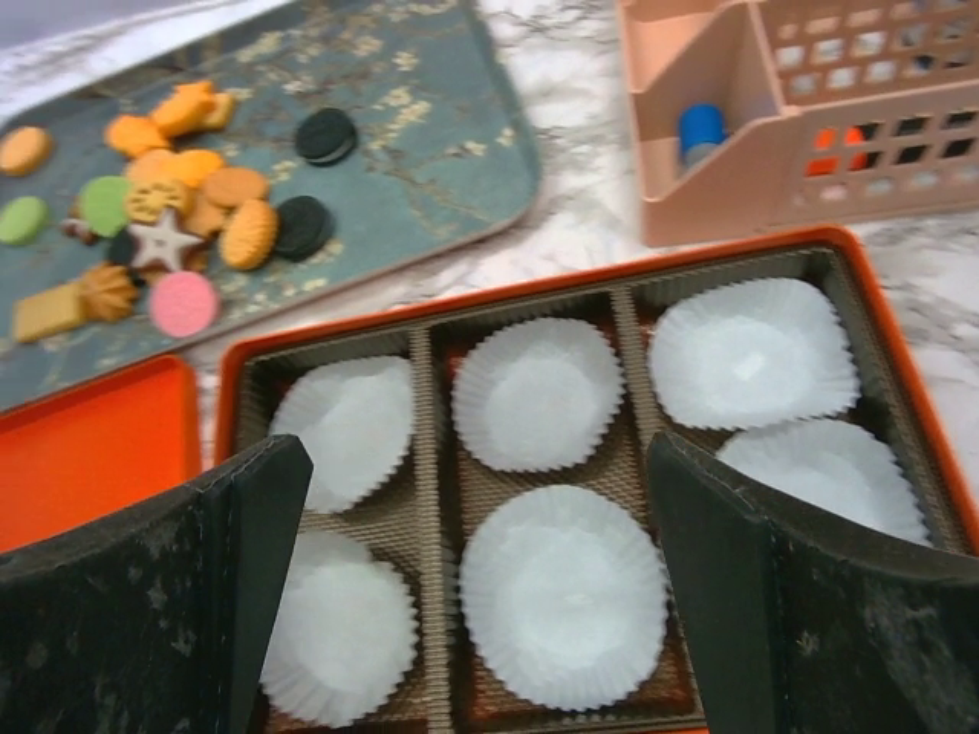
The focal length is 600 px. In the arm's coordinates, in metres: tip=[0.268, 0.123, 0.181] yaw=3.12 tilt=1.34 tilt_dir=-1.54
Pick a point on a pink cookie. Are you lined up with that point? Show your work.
Pink cookie: at (185, 297)
Spot straight below the gripper: (558, 558)
Offset right in the image ≈ -0.231 m
Offset up in the image ≈ 0.171 m
Image right, in the arm's axes = (cos(yaw), sin(yaw)) = (cos(3.12), sin(3.12)) = (-1.000, 0.022)
Image up, in the arm's axes = (-sin(yaw), cos(yaw)) = (-0.022, -1.000)
Move = offset right × image right + offset up × image up = -0.231 × (-1.000, 0.022) + 0.171 × (-0.022, -1.000) = (0.227, -0.176) m
New position = tip + move = (0.268, 0.123) + (0.227, -0.176) = (0.495, -0.053) m
Length of the move = √(0.227² + (-0.176)²) = 0.287 m
Lined up (within 0.02 m)? 0.287 ≥ 0.02, so no
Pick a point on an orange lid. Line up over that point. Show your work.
Orange lid: at (89, 450)
Spot straight below the gripper: (558, 558)
Offset right in the image ≈ -0.298 m
Offset up in the image ≈ 0.080 m
Image right, in the arm's axes = (cos(yaw), sin(yaw)) = (cos(3.12), sin(3.12)) = (-1.000, 0.022)
Image up, in the arm's axes = (-sin(yaw), cos(yaw)) = (-0.022, -1.000)
Move = offset right × image right + offset up × image up = -0.298 × (-1.000, 0.022) + 0.080 × (-0.022, -1.000) = (0.296, -0.087) m
New position = tip + move = (0.268, 0.123) + (0.296, -0.087) = (0.564, 0.036) m
Length of the move = √(0.296² + (-0.087)²) = 0.309 m
Lined up to begin with (within 0.02 m)? 0.309 ≥ 0.02, so no
